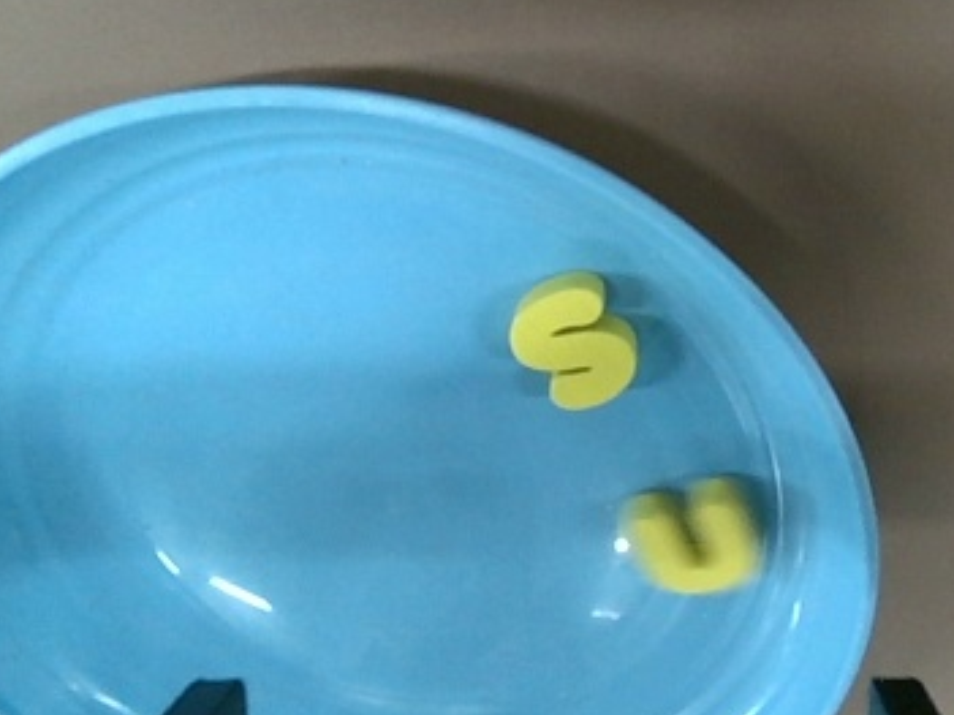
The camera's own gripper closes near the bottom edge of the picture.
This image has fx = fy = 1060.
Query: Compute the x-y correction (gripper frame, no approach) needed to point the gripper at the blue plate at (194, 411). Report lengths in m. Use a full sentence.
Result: In the gripper's frame, pointing the fingers straight at the blue plate at (194, 411) calls for a shift of 0.076 meters left and 0.036 meters up.
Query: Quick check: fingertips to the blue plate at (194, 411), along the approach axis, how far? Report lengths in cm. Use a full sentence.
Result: Only counting the approach direction, the blue plate at (194, 411) is forward of the fingertip plane by 4.8 centimeters.
